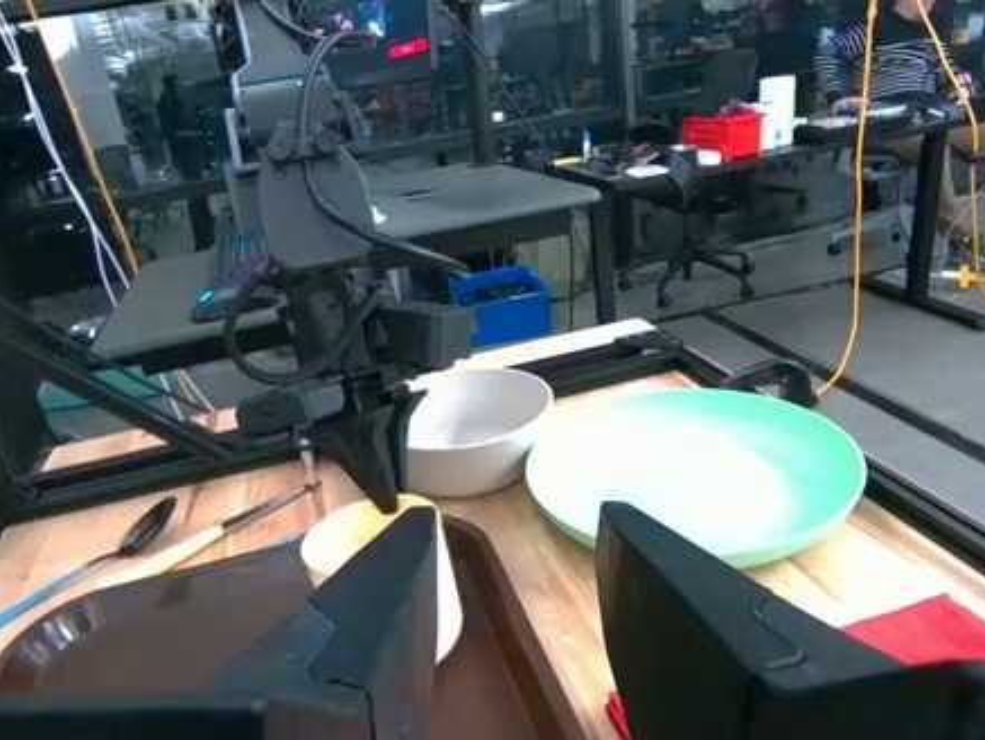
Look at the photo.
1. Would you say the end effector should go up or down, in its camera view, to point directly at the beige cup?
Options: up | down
down
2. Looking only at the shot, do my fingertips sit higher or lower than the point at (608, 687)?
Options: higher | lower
higher
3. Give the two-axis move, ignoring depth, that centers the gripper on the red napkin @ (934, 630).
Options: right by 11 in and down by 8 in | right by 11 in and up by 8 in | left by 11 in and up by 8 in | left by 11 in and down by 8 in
right by 11 in and down by 8 in
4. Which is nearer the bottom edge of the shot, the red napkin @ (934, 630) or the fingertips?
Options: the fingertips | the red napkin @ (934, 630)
the red napkin @ (934, 630)
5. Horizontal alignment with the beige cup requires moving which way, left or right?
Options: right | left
left
